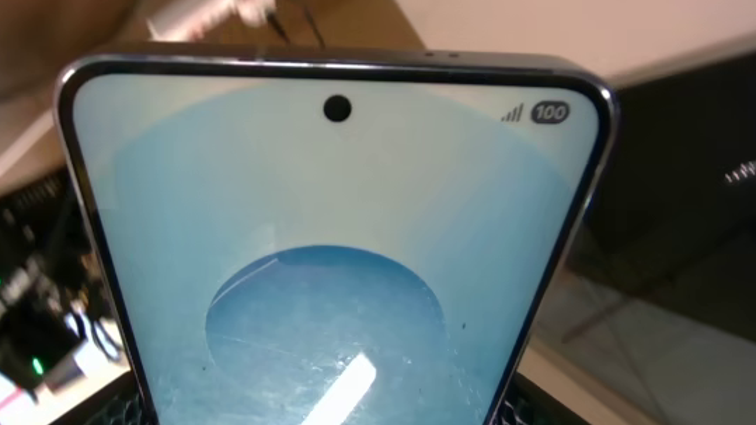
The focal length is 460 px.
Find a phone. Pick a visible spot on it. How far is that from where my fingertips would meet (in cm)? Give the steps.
Where the fingertips would meet: at (311, 399), depth ≈ 9.5 cm
Phone: at (333, 194), depth ≈ 6.6 cm
Forward = object depth − fingertip depth = 6.6 − 9.5 = -2.9 cm
Right of the fingertips ≈ 0.3 cm
Down from the fingertips ≈ -4.0 cm
Total distance = √(forward² + right² + down²) = √((-2.9)² + 0.3² + (-4.0)²) = 4.9 cm
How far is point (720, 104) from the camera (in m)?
0.45
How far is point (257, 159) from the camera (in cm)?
6.3
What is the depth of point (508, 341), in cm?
8.2
